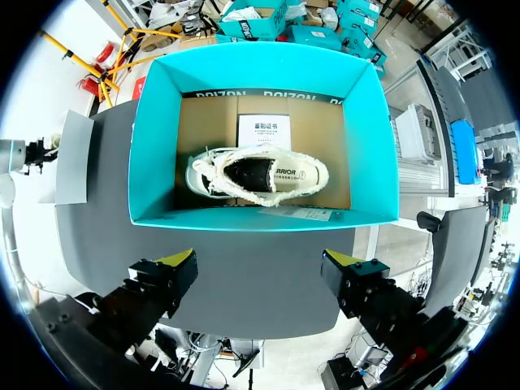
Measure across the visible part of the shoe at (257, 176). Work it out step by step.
Actual size ≈ 8.3 cm
Opposite edges: (253, 202), (262, 145)
Size in pixels = √((262 − 253)² + (202 − 145)²) = 58 px
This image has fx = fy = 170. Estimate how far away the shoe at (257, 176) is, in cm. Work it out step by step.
Depth = focal length × actual size ÷ size in pixels = 170 × 8.3 ÷ 58 = 24.3 cm
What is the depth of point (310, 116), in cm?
34.5
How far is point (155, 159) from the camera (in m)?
0.259
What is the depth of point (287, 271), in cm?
35.1
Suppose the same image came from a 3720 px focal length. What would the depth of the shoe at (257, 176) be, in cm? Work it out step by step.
Depth = focal length × actual size ÷ size in pixels = 3720 × 8.3 ÷ 58 = 532.3 cm
